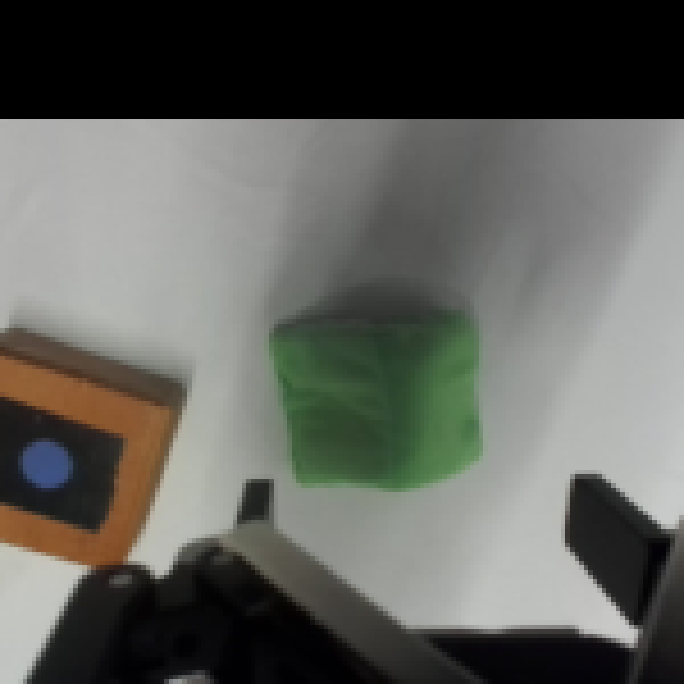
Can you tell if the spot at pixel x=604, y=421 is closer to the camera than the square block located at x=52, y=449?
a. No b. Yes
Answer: a
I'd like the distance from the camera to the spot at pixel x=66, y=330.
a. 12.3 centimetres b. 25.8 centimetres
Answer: b
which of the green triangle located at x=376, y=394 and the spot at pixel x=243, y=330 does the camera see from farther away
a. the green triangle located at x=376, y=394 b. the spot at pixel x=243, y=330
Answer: b
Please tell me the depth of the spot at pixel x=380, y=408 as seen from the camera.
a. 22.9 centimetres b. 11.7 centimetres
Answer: a
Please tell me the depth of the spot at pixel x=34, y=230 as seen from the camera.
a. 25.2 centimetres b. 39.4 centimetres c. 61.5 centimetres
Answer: a
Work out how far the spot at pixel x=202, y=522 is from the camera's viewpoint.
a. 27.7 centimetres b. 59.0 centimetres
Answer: a
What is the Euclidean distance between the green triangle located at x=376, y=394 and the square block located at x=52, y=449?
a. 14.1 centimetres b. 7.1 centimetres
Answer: a
